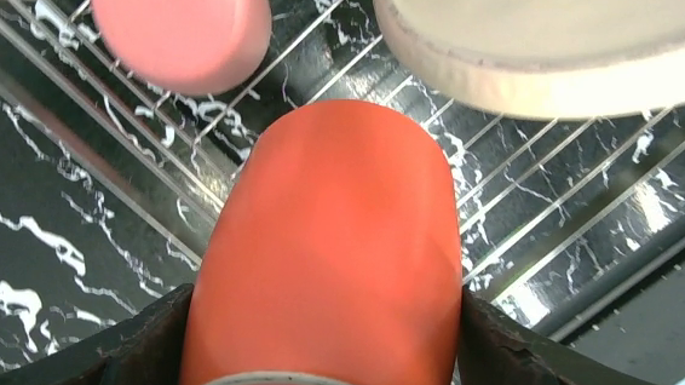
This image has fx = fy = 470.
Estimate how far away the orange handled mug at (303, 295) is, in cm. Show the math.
True size ≈ 6.7 cm
Opposite edges: (198, 278), (459, 322)
Apparent size = sqrt((459 - 198)^2 + (322 - 278)^2) = 265 px
Depth = focal length * true size / apparent size = 470 * 6.7 / 265 = 11.9 cm
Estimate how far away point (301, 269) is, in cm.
10.3
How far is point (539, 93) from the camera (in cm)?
16.1
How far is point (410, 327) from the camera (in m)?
0.102
